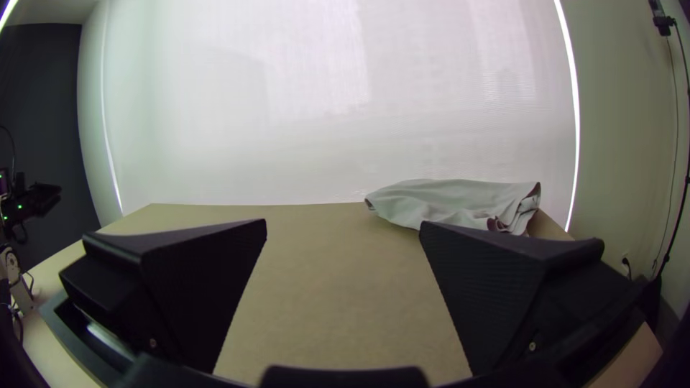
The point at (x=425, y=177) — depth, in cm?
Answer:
56.3 centimeters
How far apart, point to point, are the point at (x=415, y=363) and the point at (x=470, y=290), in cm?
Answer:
16.2 centimeters
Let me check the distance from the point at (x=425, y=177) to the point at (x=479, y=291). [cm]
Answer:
52.5 centimeters
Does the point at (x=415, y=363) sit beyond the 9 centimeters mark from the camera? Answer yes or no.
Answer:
yes
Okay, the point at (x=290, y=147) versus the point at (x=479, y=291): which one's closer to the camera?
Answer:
the point at (x=479, y=291)
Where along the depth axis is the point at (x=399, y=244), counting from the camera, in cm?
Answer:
36.7 centimeters
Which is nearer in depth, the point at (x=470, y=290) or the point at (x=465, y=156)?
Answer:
the point at (x=470, y=290)
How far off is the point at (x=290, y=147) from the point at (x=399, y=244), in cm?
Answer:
37.5 centimeters
